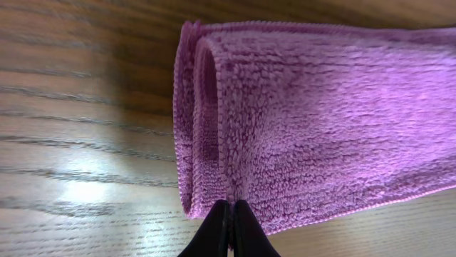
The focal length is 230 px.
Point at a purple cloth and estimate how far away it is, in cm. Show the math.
Position in the image: (315, 103)
Edges: (314, 24), (314, 222)
Size in pixels = 222 − 24 = 198 px
Real size ≈ 12.4 cm
Depth = focal length × real size / size in pixels = 230 × 12.4 / 198 = 14.4 cm
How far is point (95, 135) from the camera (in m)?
0.108
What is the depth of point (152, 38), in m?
0.105
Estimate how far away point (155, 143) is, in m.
0.118
